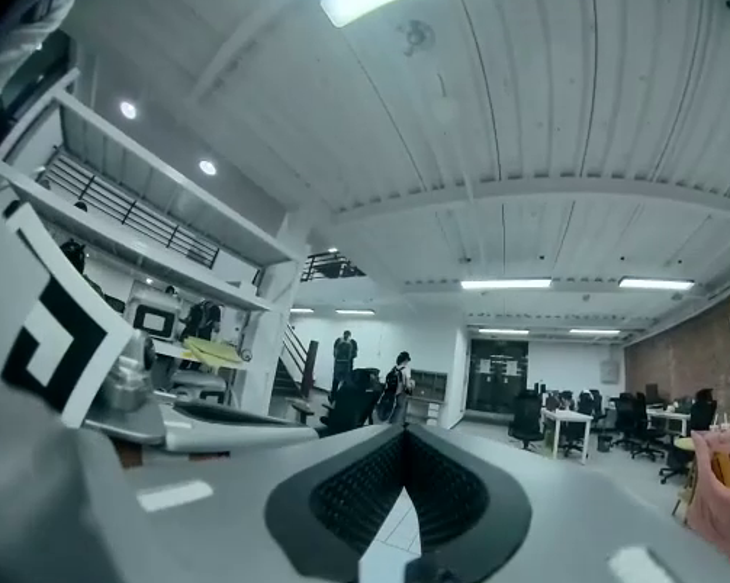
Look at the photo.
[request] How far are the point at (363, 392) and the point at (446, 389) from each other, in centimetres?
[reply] 305.2cm
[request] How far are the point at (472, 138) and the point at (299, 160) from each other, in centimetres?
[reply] 156.0cm
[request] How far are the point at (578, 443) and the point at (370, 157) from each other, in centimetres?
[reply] 522.8cm
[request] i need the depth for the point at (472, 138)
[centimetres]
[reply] 139.2cm
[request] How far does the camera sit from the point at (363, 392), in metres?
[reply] 1.603m
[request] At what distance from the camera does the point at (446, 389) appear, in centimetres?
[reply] 390.1cm
